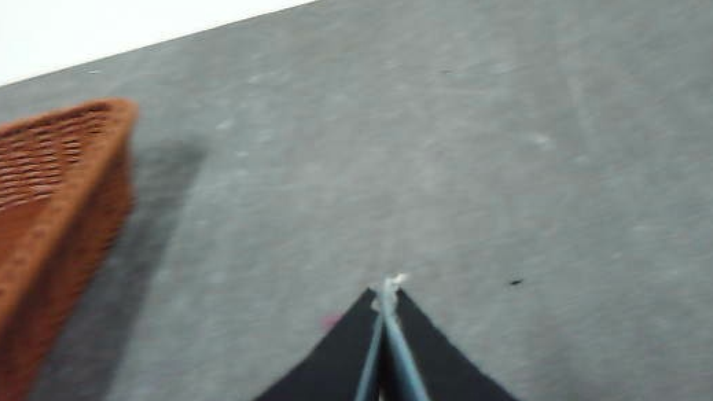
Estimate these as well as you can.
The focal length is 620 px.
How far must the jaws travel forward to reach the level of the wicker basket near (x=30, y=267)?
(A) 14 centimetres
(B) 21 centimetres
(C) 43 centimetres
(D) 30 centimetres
(A) 14 centimetres

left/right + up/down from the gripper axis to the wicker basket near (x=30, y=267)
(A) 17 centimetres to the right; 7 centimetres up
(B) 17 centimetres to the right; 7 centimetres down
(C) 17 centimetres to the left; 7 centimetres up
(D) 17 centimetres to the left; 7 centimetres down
(D) 17 centimetres to the left; 7 centimetres down

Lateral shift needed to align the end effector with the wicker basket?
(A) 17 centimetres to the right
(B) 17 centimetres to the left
(B) 17 centimetres to the left

